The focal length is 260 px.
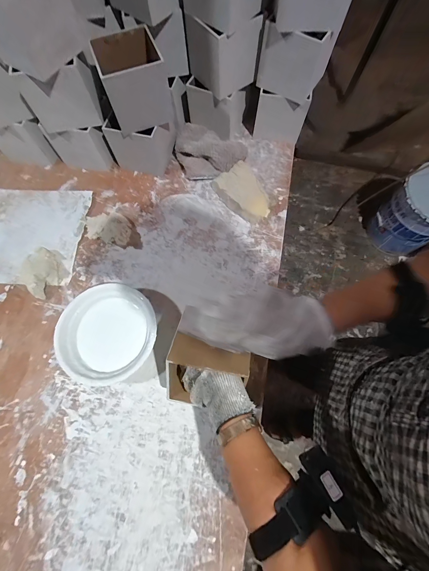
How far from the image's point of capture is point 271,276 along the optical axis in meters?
0.533

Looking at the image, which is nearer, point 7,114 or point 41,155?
point 7,114

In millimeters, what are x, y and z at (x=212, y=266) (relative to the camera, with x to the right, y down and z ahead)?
(-3, -41, 543)

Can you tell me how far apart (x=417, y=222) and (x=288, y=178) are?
0.775 m

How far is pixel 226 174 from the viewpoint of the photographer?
1.867 feet

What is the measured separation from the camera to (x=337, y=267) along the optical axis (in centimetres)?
129.2

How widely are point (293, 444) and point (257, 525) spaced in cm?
92.8

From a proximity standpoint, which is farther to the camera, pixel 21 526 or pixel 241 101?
pixel 241 101

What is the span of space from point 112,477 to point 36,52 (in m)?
0.686

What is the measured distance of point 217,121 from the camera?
2.050ft

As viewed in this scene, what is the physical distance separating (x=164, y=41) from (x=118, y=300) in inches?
21.49

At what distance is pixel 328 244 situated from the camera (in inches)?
52.07

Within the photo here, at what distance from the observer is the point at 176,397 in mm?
405

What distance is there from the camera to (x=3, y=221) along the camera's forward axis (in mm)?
581

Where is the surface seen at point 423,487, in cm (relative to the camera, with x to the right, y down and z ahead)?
(16.2, 15.7, 20.0)

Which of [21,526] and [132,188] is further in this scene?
[132,188]

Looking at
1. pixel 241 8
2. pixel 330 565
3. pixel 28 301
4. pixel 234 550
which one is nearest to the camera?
pixel 330 565

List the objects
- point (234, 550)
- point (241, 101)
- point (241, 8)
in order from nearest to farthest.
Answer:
point (234, 550), point (241, 8), point (241, 101)

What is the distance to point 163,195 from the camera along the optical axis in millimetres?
604

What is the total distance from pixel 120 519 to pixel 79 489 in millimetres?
82

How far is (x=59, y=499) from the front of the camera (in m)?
0.415

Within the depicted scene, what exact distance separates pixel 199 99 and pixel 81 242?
0.418 meters

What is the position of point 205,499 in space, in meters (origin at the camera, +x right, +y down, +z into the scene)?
(-0.014, 0.343, 0.412)
